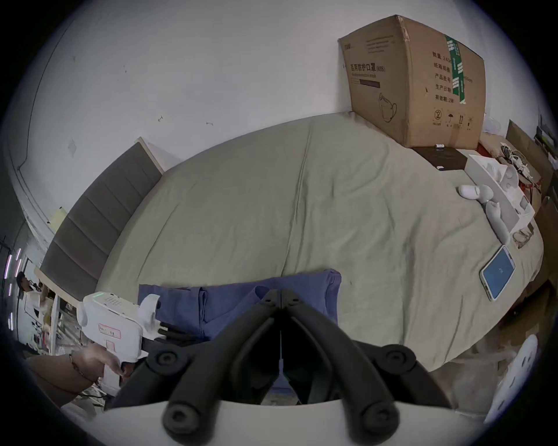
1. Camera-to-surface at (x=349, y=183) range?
Approximately 388 millimeters.
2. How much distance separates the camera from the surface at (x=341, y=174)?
Approximately 419 millimeters.
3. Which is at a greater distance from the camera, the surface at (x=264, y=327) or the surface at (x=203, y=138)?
The surface at (x=203, y=138).
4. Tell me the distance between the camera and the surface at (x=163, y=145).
Approximately 979 millimeters.
